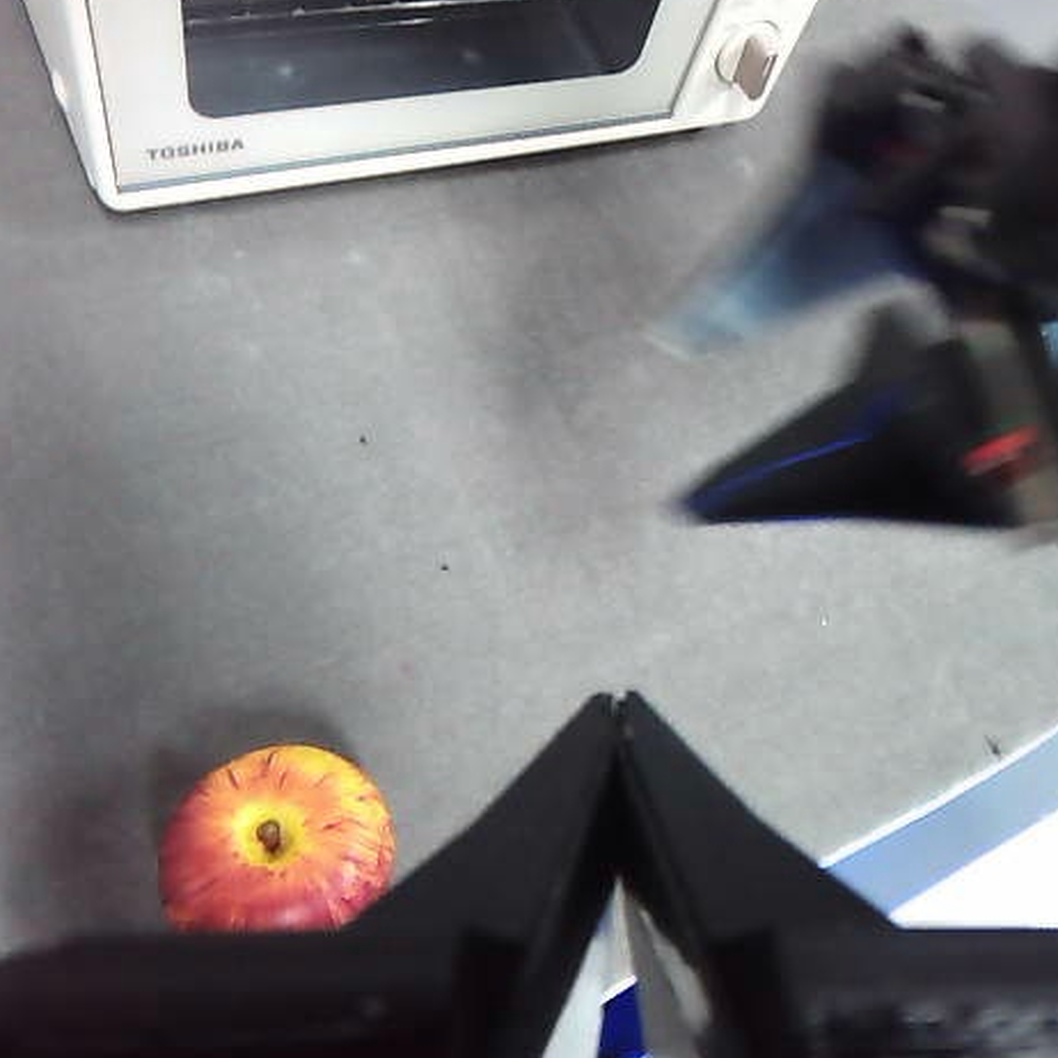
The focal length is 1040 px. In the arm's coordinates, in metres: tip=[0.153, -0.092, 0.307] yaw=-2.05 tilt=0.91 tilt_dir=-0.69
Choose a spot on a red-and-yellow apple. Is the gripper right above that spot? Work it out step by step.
Red-and-yellow apple: at (280, 837)
Spot straight below the gripper: (400, 1007)
Offset right in the image ≈ -0.048 m
Offset up in the image ≈ 0.044 m
Image right, in the arm's axes = (cos(yaw), sin(yaw)) = (cos(-2.05), sin(-2.05)) = (-0.461, -0.887)
Image up, in the arm's axes = (-sin(yaw), cos(yaw)) = (0.887, -0.461)
Move = offset right × image right + offset up × image up = -0.048 × (-0.461, -0.887) + 0.044 × (0.887, -0.461) = (0.061, 0.022) m
Goal = tip + move = (0.153, -0.092) + (0.061, 0.022) = (0.214, -0.070) m
Distance to move = √(0.061² + 0.022²) = 0.065 m
Lined up (within 0.02 m)? 0.065 ≥ 0.02, so no
